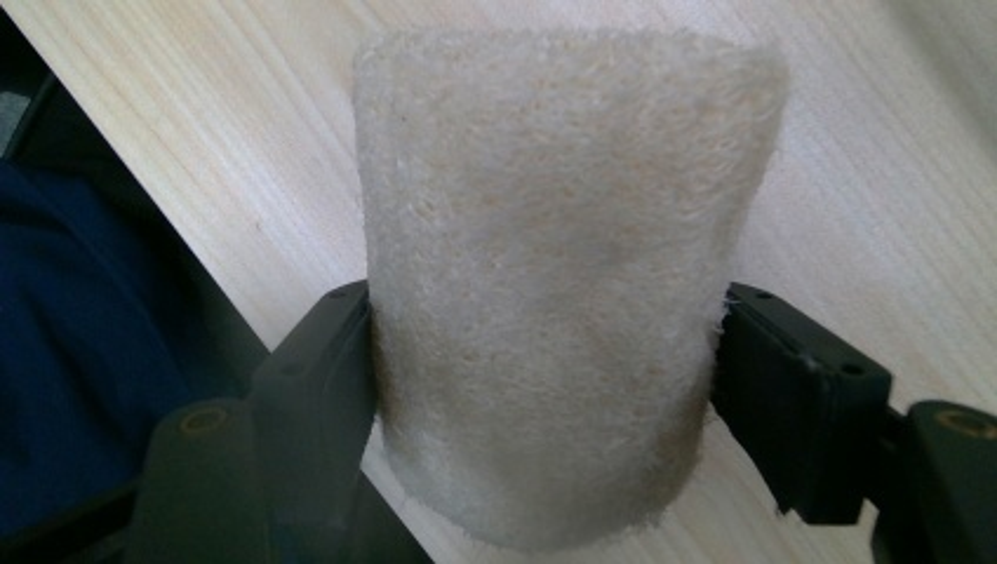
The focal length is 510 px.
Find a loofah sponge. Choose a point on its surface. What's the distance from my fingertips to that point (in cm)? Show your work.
Where the fingertips would meet: pixel (537, 320), depth ≈ 11.2 cm
Loofah sponge: pixel (553, 318), depth ≈ 6.8 cm
Ahead = object depth − fingertip depth = 6.8 − 11.2 = -4.4 cm
Right of the fingertips ≈ -0.1 cm
Down from the fingertips ≈ -0.4 cm
Straight-line distance = √(ahead² + right² + down²) = √((-4.4)² + (-0.1)² + (-0.4)²) = 4.4 cm
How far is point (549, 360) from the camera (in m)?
0.070
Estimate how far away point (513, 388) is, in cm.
7.2
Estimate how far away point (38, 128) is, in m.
0.360
